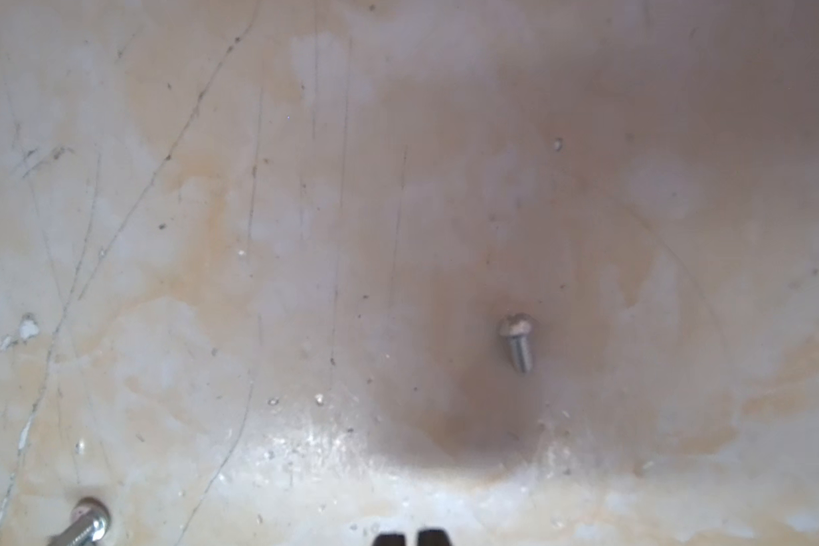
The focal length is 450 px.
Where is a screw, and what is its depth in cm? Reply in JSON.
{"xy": [514, 329], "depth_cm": 11.6}
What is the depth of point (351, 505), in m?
0.130
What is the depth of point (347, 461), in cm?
12.7
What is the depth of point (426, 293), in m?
0.116
